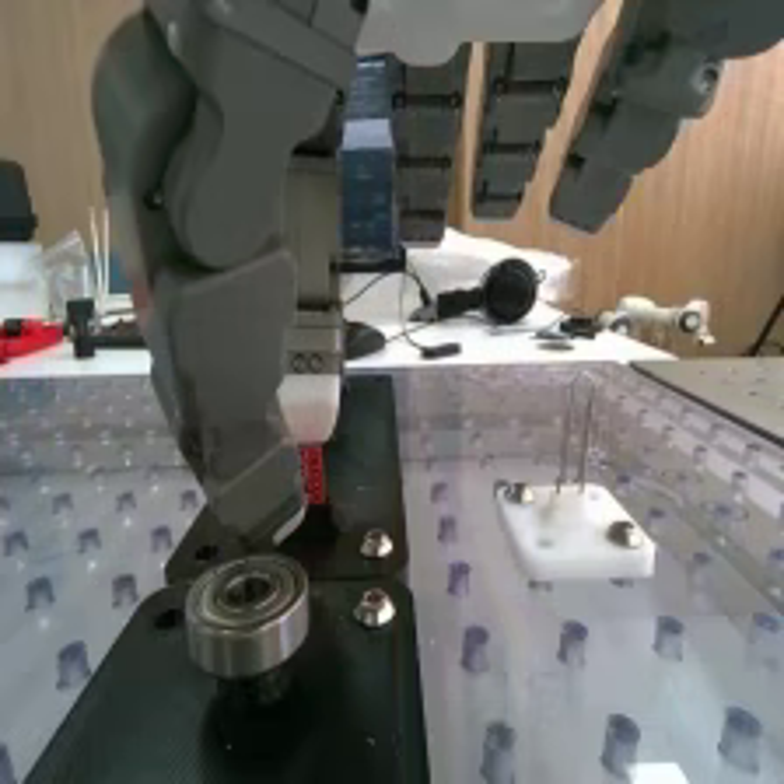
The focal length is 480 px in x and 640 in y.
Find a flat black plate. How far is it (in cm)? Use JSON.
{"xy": [344, 701], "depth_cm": 9.3}
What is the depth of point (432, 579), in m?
0.142
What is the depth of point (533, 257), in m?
1.105
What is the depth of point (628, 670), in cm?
11.1
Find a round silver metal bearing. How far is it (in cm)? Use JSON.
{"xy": [250, 617], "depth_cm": 9.0}
